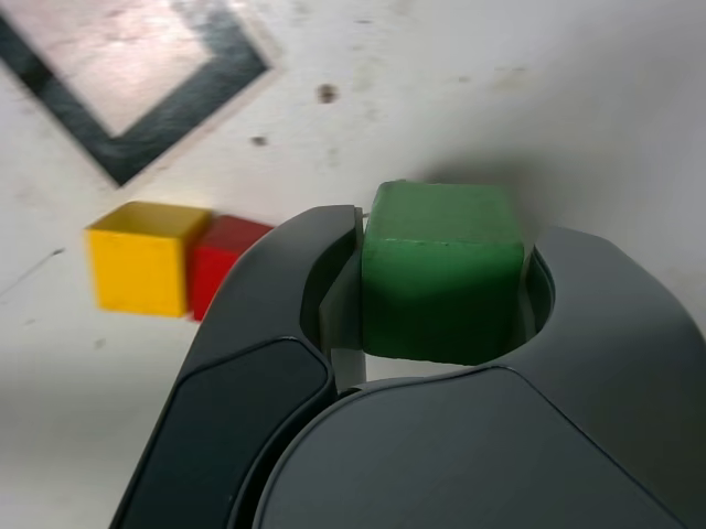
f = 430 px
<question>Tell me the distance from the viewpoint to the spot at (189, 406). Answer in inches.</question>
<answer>About 2.7 in from the camera.</answer>
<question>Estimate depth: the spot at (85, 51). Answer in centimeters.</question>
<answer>Looks like 18.9 cm.</answer>
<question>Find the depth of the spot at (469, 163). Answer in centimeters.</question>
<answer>Maybe 20.5 cm.</answer>
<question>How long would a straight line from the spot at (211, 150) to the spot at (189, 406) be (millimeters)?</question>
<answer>Best guess: 164 mm.</answer>
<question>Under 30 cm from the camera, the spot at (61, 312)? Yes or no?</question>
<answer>Yes</answer>
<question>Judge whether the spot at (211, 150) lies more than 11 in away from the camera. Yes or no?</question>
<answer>No</answer>
